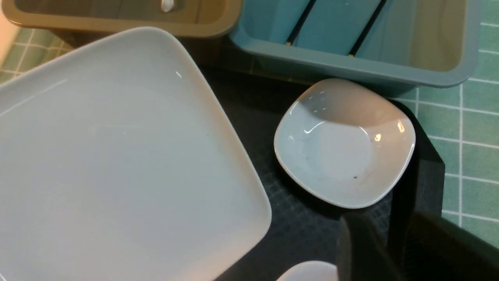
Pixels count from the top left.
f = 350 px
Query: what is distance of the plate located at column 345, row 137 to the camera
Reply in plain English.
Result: Close to 38 cm.
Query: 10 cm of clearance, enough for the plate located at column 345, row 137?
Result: no
